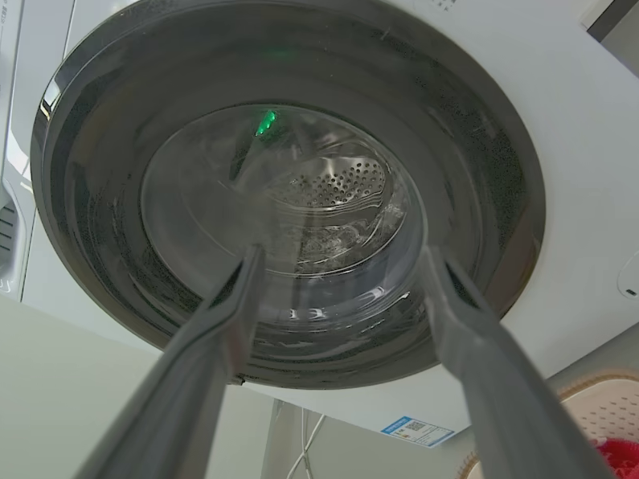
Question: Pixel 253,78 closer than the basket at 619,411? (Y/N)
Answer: Y

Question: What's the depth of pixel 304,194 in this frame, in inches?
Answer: Approx. 17.8 inches

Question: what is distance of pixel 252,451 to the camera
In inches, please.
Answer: Approx. 54.3 inches

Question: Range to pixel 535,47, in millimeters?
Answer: Approx. 298 millimeters

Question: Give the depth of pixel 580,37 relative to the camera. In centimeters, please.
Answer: Approx. 29.0 centimeters

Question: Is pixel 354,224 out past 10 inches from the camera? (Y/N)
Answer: Y

